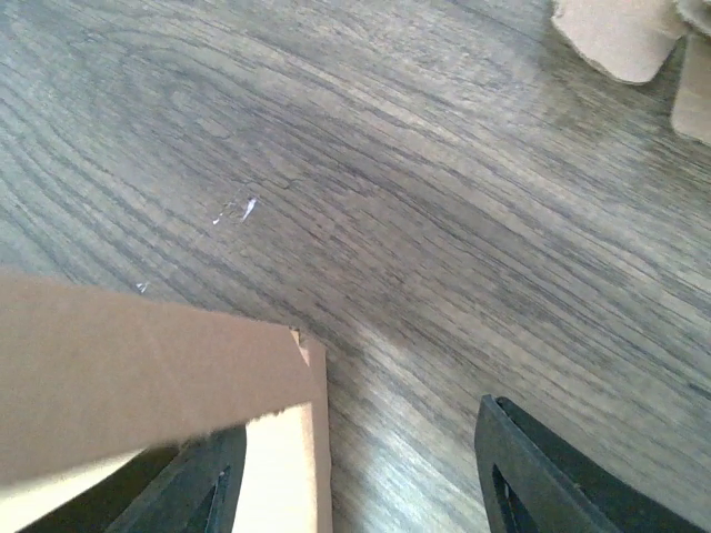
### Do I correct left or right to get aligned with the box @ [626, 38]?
Looks like right.

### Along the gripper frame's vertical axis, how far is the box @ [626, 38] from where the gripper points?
Move the gripper 82 mm up.

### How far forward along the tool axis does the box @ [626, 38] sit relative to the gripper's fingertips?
Around 127 mm forward.

